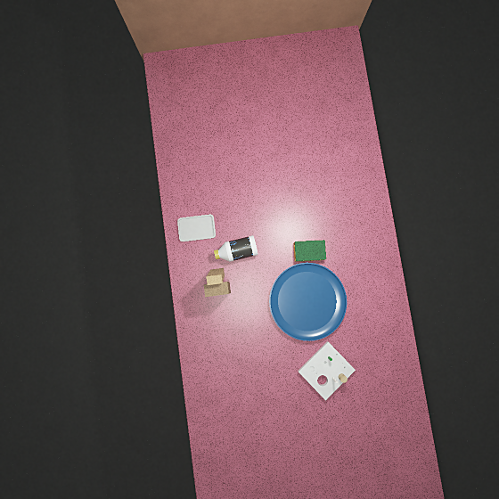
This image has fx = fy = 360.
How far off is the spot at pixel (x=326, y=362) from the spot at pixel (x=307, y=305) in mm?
185 mm
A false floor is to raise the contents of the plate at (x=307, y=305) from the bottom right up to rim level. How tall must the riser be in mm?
16 mm
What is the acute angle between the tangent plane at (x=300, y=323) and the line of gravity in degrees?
90 degrees
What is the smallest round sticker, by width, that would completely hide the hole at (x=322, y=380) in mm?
33 mm
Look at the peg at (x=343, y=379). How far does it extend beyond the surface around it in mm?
27 mm
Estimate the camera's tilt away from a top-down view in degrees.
5 degrees
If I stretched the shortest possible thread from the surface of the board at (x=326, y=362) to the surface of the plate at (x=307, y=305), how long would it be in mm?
19 mm
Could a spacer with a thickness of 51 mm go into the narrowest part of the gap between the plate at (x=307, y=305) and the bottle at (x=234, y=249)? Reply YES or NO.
YES
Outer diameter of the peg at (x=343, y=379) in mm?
21 mm
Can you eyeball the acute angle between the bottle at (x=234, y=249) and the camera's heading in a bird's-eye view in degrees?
75 degrees
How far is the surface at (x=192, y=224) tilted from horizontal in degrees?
0 degrees
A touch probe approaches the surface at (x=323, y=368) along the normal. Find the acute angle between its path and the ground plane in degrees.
89 degrees
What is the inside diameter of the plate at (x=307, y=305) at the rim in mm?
240 mm
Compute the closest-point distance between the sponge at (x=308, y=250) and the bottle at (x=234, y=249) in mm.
119 mm
